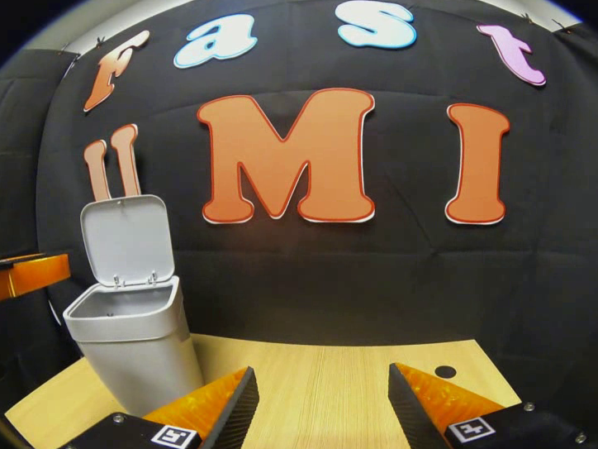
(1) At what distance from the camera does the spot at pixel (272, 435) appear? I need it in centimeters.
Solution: ~30.5 cm
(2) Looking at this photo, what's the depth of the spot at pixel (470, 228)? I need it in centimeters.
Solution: ~49.3 cm
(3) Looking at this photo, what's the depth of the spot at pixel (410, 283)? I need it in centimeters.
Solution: ~54.3 cm
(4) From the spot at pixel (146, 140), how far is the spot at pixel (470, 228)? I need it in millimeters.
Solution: ~789 mm
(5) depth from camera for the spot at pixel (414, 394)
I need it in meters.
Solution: ~0.088 m
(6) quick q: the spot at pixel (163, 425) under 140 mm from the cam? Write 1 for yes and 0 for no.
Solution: 1
